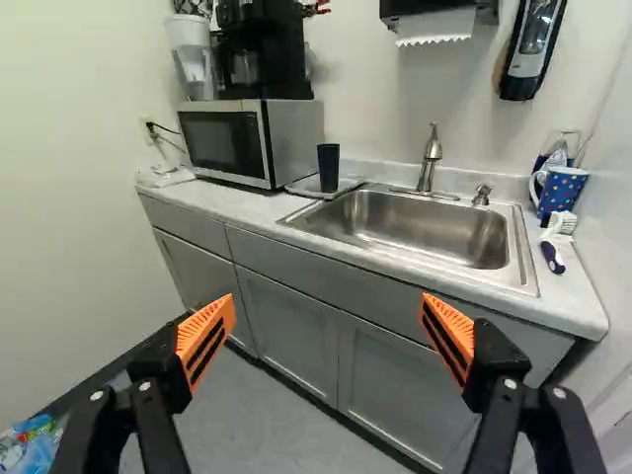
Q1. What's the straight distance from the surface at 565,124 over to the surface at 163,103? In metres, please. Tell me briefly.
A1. roughly 1.538 m

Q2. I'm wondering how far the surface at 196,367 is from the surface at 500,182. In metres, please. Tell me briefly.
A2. Just about 1.036 m.

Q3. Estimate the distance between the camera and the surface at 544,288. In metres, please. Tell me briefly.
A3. Somewhere near 0.441 m.

